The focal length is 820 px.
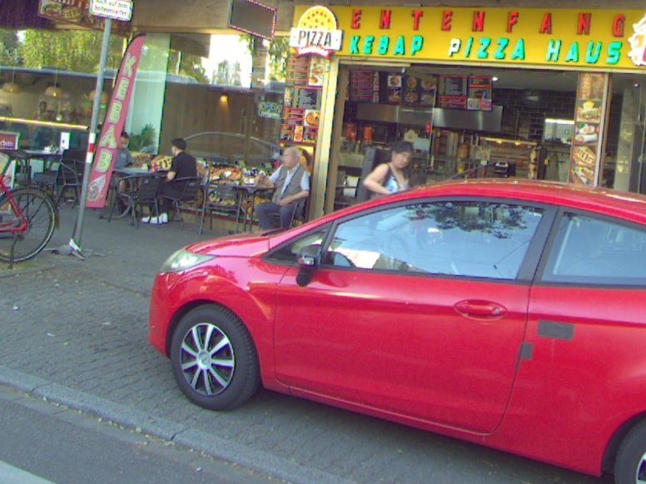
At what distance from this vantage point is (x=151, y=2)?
12.5 m

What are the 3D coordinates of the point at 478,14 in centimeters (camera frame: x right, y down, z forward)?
(189, -266, 980)

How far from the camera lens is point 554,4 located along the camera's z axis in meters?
9.43

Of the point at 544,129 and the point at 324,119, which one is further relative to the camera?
the point at 544,129

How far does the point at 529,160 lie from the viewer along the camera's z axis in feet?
49.7

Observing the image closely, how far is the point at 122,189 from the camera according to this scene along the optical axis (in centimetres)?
1182

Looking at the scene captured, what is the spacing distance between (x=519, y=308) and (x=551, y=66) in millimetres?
6249

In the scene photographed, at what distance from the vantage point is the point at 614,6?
9.11m

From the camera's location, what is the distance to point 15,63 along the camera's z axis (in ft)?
47.1

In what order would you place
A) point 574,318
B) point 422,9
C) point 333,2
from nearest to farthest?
point 574,318 < point 422,9 < point 333,2

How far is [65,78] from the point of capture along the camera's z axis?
70.7 ft

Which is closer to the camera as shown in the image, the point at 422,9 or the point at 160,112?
the point at 422,9

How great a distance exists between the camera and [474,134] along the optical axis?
16.0m

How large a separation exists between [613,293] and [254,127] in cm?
1179

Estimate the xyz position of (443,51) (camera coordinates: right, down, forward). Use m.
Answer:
(1.50, -2.28, 10.06)

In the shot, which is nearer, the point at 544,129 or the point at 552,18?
the point at 552,18

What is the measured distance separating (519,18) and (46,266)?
5.94m

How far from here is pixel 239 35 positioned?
11.6 meters

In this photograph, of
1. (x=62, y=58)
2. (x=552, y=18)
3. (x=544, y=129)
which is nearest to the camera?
(x=552, y=18)

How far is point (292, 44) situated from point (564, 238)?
969 cm

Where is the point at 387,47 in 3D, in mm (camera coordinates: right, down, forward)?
(829, -2410, 10404)

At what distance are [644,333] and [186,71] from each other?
10.7 meters

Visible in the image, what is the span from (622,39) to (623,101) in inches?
146
